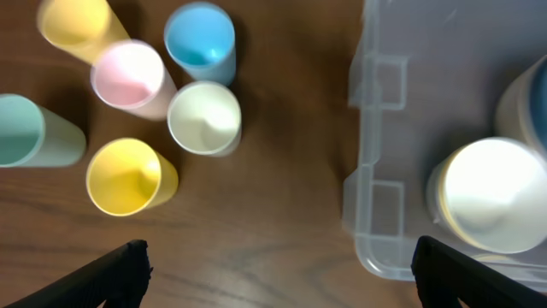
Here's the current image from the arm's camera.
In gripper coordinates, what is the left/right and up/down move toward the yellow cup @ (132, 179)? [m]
It's 0.179 meters left and 0.108 meters down in the gripper's frame.
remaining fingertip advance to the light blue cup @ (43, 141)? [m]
Something like 0.194 meters.
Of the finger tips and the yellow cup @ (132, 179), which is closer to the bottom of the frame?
The finger tips are closer to the bottom edge than the yellow cup @ (132, 179).
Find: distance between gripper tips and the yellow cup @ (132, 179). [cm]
It's 30.8 centimeters.
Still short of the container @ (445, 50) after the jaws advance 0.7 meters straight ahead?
no
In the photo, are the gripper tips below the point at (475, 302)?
No.
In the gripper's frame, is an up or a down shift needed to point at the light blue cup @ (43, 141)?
You'd move down.
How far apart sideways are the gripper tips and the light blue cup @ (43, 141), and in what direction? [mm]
Looks like 244 millimeters left.
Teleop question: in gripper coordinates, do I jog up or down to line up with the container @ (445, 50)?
In the gripper's own frame, pointing straight at the container @ (445, 50) requires the gripper to move up.
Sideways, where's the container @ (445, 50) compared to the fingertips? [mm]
For the container @ (445, 50): 242 millimeters right.
